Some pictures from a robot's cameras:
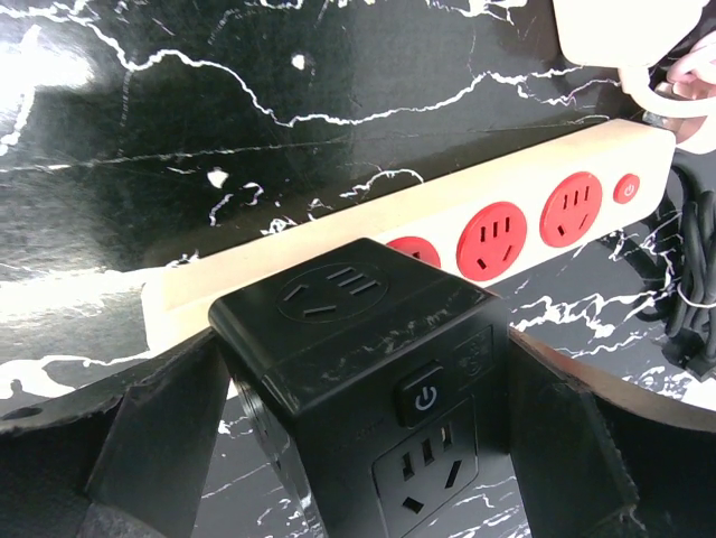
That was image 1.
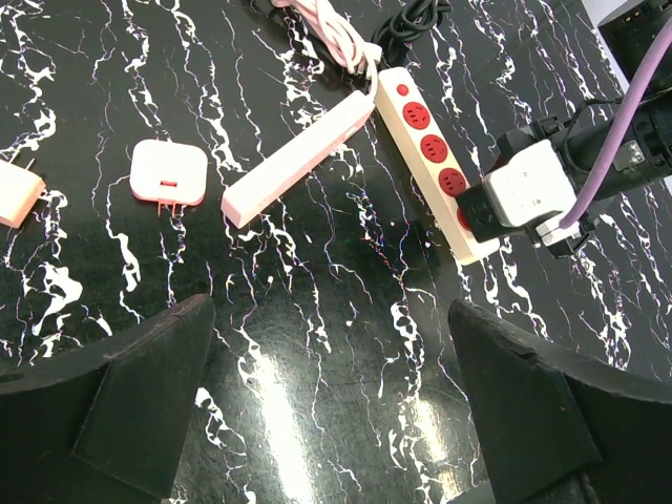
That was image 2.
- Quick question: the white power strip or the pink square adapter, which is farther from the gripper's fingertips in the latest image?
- the white power strip
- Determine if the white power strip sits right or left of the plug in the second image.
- right
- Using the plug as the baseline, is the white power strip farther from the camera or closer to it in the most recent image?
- farther
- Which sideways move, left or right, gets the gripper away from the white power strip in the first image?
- left
